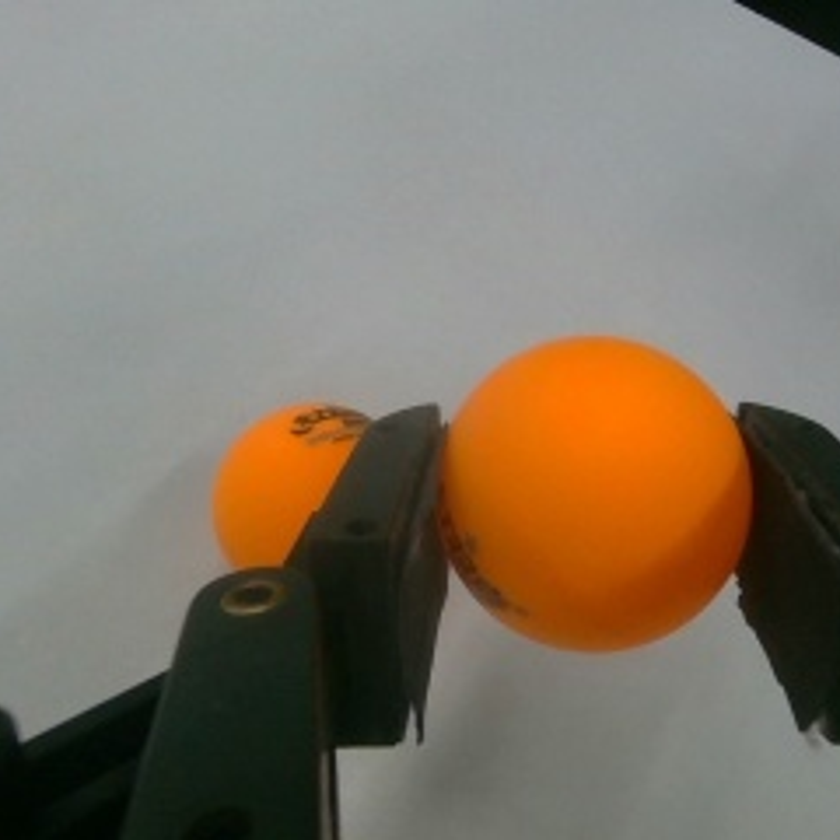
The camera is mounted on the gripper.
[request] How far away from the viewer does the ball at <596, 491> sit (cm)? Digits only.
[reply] 7.1
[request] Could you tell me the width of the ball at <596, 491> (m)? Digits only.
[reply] 0.032
